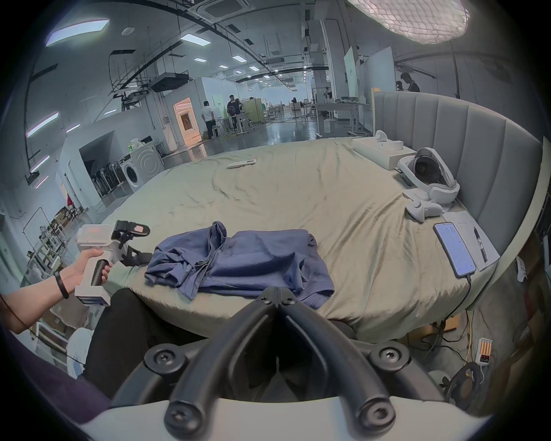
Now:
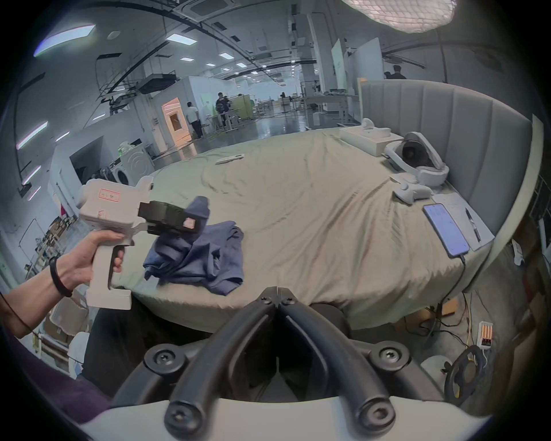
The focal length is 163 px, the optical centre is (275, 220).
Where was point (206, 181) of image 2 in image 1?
[217, 186]
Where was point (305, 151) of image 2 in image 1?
[318, 161]
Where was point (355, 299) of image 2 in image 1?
[365, 317]
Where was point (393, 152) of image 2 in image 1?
[406, 167]
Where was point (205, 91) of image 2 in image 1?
[217, 93]
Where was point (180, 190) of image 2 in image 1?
[190, 192]
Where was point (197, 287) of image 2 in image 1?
[207, 297]
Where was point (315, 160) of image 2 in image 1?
[328, 171]
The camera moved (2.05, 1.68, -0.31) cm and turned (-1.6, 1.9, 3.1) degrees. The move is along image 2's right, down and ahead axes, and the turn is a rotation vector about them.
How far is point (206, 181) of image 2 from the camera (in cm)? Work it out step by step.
Same point in image 1: (217, 186)
Lens distortion: too large to triangulate
Estimated depth ≈ 66.1 cm
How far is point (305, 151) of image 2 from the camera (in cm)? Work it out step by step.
Same point in image 1: (318, 161)
Lens distortion: small
Without the rotation = (318, 161) rotated by (1.6, -1.9, -3.1) degrees = (309, 154)
Shift in x = 309 - 305 = 4 px, too small to triangulate
Estimated depth ≈ 70.8 cm
